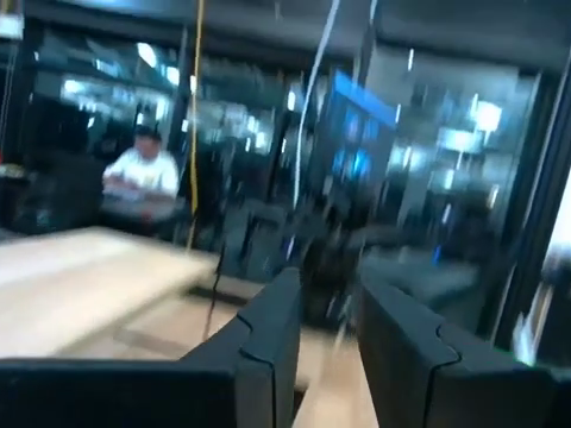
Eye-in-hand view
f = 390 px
Farther one, the spot at <217, 65> or the spot at <531, 406>?
the spot at <217, 65>
Farther one, the spot at <337, 354> or the spot at <88, 212>?
the spot at <88, 212>
camera to the spot at <509, 128> distance pls
8.7 feet
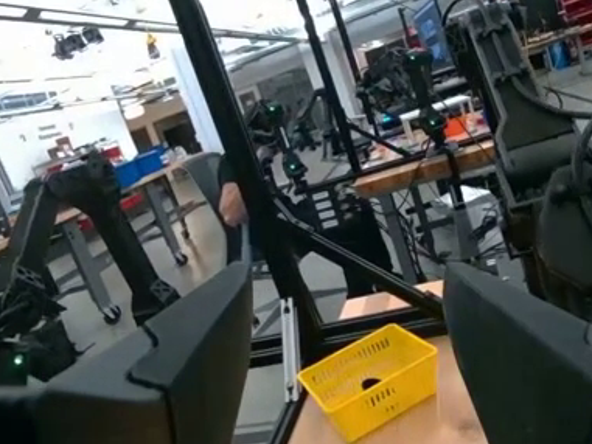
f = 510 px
Farther one, the spot at <571, 157> or the spot at <384, 409>?
the spot at <384, 409>
Farther one, the spot at <395, 135> or the spot at <257, 443>?
the spot at <395, 135>
camera to the spot at <215, 364> distance pls
0.3 feet
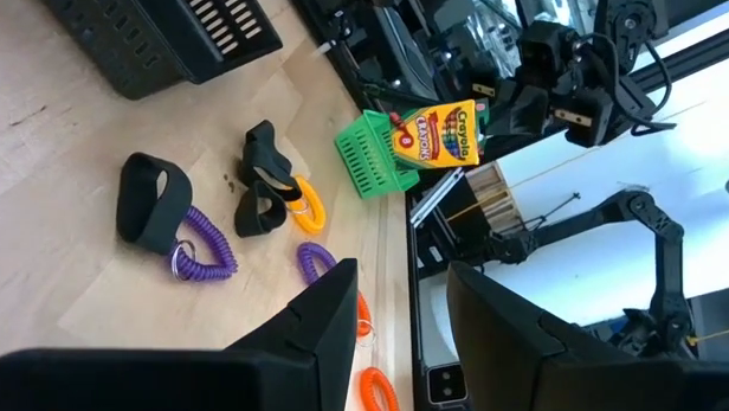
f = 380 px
Farther one, the spot at <94, 296> or the spot at <143, 156>?
the spot at <143, 156>
Farther one, the spot at <56, 335> or the spot at <402, 98>?
the spot at <402, 98>
camera to the spot at <462, 301> distance pls
0.3 feet
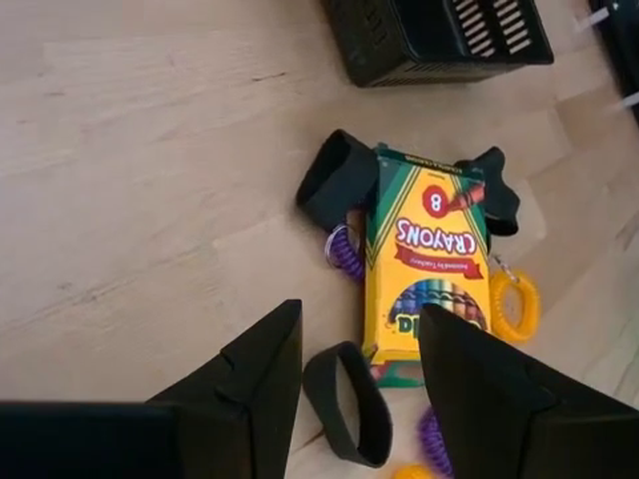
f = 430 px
Farther one, the spot at <88, 355> or the spot at <402, 286>?
the spot at <402, 286>
Farther one, the spot at <241, 284> or the spot at <60, 293>?
the spot at <241, 284>
camera to the spot at <342, 194> distance pls
0.7 feet
